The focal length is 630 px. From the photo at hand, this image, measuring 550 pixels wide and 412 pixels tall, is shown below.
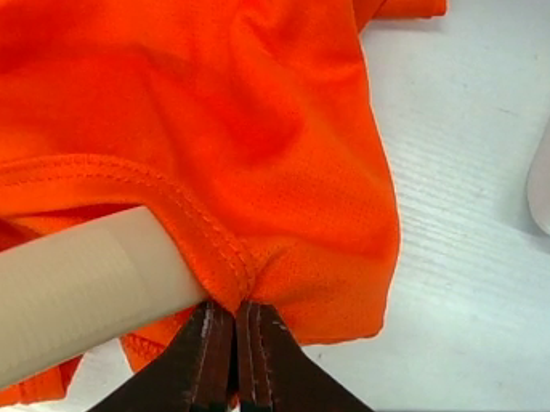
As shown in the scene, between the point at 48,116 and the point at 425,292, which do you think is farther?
the point at 425,292

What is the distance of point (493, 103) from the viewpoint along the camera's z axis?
0.252m

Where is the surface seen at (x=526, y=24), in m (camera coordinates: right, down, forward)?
(0.097, -0.070, 0.251)

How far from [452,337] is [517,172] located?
0.231 feet

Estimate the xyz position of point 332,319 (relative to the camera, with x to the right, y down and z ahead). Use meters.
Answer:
(0.015, 0.030, 0.168)

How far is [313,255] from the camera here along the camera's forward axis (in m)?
0.161

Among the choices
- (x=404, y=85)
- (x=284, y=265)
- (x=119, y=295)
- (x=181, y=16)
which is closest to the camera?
(x=119, y=295)

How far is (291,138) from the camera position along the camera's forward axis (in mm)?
172

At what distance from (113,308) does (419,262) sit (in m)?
0.150

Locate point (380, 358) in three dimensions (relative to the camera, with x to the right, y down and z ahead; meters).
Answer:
(0.042, 0.062, 0.256)

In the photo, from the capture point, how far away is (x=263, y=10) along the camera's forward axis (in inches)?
7.21

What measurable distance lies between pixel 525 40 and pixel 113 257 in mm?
189

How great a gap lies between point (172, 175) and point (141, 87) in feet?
0.118

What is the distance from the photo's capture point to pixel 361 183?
172 millimetres

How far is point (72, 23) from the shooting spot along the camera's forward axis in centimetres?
19.4

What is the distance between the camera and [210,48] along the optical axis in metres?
0.189

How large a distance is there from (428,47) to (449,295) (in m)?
0.098

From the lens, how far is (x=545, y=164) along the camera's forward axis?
0.798 feet

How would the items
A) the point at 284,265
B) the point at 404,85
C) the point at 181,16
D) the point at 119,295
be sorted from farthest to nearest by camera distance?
the point at 404,85 → the point at 181,16 → the point at 284,265 → the point at 119,295

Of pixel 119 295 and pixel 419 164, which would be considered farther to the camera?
pixel 419 164

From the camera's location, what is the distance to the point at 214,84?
0.620 feet

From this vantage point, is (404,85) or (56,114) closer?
(56,114)

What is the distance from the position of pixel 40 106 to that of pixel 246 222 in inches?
2.70
